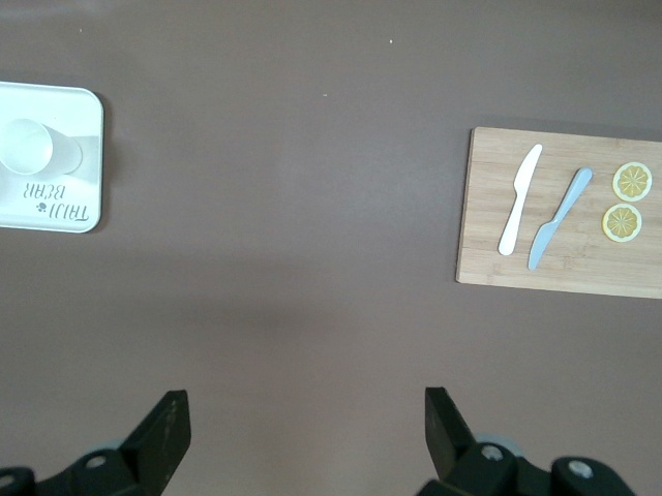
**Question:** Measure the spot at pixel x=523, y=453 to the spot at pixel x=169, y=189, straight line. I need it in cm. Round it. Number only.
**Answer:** 72

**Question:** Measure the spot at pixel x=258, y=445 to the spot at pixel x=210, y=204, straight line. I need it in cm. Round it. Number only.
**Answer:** 40

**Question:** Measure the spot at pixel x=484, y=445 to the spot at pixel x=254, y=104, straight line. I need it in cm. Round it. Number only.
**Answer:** 59

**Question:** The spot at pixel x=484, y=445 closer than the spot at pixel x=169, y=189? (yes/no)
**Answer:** Yes.

